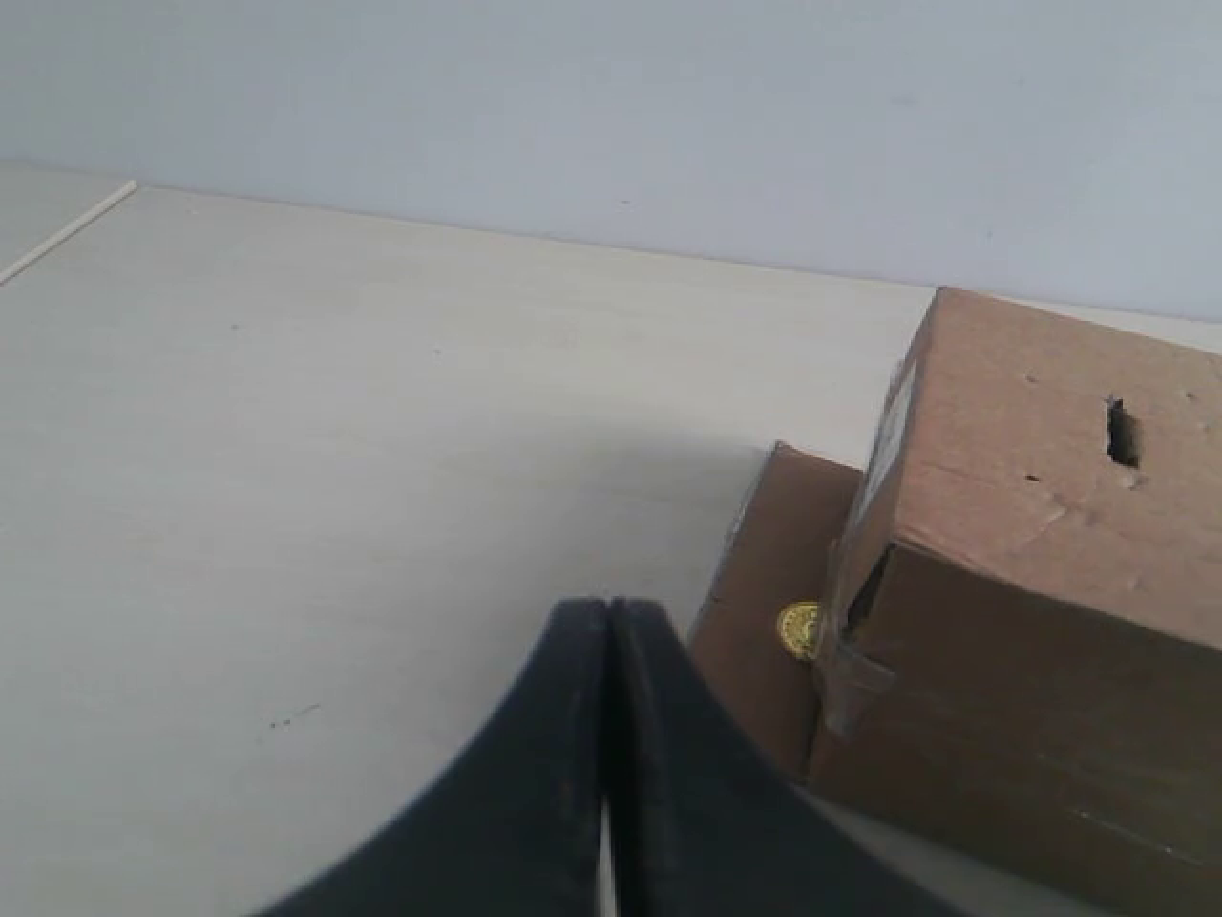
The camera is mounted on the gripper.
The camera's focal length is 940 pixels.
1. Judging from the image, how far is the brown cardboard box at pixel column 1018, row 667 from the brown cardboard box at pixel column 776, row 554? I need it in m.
0.152m
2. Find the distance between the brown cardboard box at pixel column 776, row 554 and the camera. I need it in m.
0.414m
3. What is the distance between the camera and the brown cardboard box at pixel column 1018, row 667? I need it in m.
0.268m
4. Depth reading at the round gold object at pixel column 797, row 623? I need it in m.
0.378m
